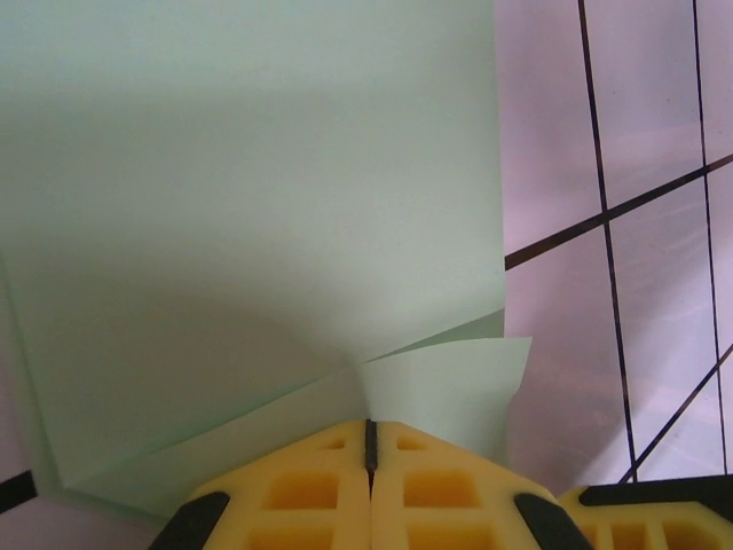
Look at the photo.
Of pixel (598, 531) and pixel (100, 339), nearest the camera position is pixel (100, 339).
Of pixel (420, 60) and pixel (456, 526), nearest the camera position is pixel (456, 526).
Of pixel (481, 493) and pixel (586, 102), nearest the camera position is pixel (481, 493).
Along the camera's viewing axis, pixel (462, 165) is 112 mm out.
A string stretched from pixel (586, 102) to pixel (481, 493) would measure 132 mm.
